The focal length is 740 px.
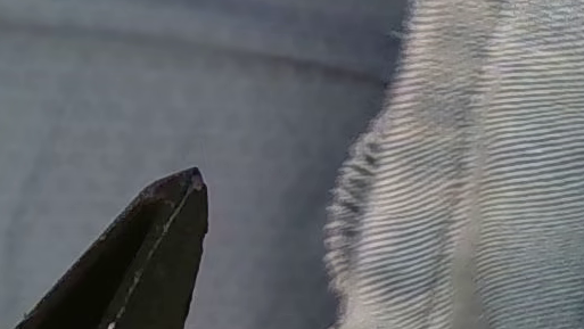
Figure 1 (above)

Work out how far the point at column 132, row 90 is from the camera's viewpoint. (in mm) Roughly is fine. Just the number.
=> 170
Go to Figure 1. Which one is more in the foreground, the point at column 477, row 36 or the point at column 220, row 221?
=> point at column 477, row 36
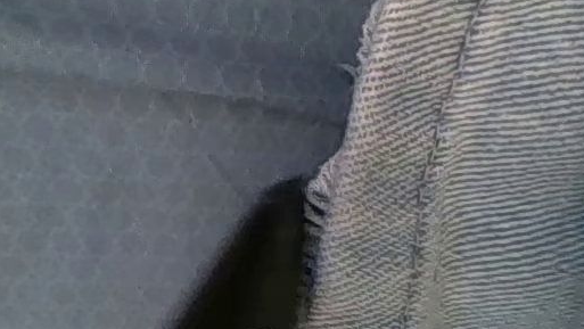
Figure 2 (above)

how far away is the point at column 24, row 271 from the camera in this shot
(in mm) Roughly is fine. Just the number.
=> 151
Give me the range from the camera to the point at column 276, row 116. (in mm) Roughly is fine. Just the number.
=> 147
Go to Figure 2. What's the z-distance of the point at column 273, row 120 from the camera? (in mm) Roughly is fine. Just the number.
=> 148
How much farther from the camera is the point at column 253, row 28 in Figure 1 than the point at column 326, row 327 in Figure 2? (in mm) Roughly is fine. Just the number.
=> 46
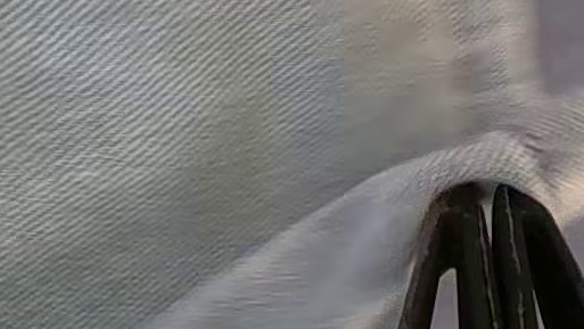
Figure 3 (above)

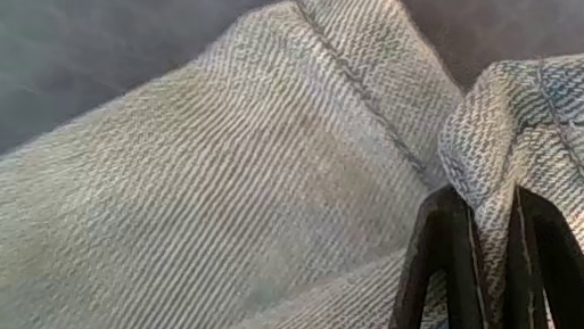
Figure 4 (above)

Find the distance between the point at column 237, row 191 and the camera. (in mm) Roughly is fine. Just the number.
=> 132
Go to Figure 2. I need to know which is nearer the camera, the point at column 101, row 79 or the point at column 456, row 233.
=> point at column 456, row 233
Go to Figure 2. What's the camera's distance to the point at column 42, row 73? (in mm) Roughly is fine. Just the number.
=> 140
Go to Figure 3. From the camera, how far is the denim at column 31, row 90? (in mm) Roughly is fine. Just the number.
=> 143
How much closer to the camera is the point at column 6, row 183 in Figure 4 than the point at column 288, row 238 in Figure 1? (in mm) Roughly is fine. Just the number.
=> 48
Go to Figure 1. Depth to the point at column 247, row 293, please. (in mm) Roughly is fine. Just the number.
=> 187
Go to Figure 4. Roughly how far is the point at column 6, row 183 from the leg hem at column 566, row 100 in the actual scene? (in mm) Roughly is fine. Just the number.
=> 98
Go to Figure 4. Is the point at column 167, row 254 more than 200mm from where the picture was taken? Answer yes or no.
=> No.
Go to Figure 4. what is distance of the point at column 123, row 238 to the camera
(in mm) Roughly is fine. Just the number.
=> 132
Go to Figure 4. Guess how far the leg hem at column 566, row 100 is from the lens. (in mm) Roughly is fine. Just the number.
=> 125
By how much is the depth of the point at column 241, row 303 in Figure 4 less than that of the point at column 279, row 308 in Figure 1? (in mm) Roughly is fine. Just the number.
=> 55
